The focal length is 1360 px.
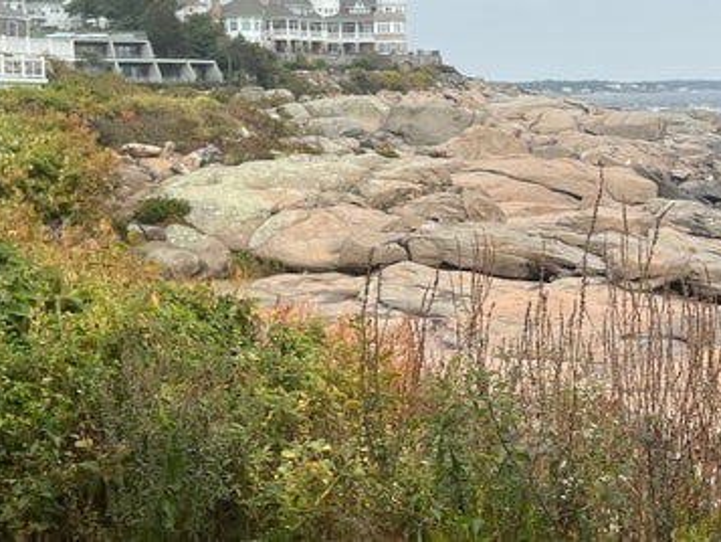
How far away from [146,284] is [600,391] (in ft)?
11.0

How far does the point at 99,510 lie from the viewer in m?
5.46

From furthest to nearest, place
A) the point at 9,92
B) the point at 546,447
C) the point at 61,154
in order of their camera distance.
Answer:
the point at 9,92 > the point at 61,154 > the point at 546,447

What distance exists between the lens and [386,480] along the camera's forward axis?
488cm

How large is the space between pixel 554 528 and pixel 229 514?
55.1 inches

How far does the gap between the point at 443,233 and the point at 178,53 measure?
60.9 meters

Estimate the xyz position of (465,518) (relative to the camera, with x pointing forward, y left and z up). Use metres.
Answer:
(4.55, -0.35, -0.83)

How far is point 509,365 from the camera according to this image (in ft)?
19.2

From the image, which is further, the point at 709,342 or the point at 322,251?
the point at 322,251

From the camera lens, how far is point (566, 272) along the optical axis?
1737cm

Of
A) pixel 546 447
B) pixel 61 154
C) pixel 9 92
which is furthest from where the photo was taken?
pixel 9 92

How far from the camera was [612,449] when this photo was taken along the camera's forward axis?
482 centimetres

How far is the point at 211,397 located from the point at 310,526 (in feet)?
2.14

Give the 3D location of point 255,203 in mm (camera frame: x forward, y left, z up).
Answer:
(20214, 1554, 1004)

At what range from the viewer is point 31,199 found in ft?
53.7

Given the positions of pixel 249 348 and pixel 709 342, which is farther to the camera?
pixel 249 348

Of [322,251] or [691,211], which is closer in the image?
[322,251]

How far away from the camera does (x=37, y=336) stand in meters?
5.87

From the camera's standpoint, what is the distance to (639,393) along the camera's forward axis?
5.30 meters

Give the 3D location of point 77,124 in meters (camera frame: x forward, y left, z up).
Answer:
(24.57, 5.06, 2.62)

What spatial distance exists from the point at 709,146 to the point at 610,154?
47.7 ft

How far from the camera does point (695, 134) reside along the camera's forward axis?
6133 centimetres

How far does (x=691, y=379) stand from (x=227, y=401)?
1.83 metres
